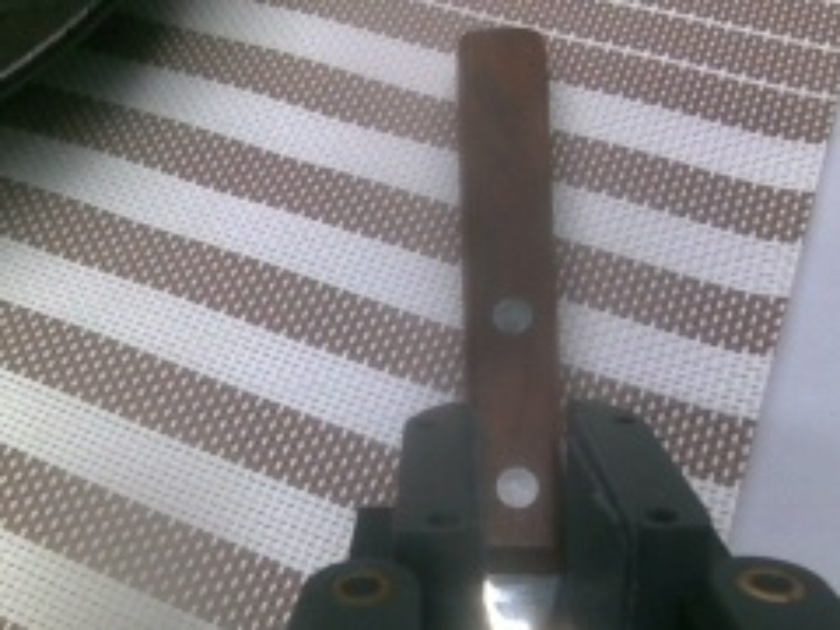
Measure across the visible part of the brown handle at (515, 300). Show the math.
Actual span ~ 1.1 cm
Edge pixels: (468, 302), (555, 300)
Apparent span = sqrt((555 - 468)**2 + (302 - 300)**2) = 87 px
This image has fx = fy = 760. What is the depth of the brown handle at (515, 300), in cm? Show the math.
Distance from the camera = focal length * actual span / apparent span = 760 * 1.1 / 87 = 9.6 cm
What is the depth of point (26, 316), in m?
0.129
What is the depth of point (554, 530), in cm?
8.7
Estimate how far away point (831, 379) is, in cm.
11.8
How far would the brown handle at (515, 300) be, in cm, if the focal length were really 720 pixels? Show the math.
Distance from the camera = focal length * actual span / apparent span = 720 * 1.1 / 87 = 9.1 cm
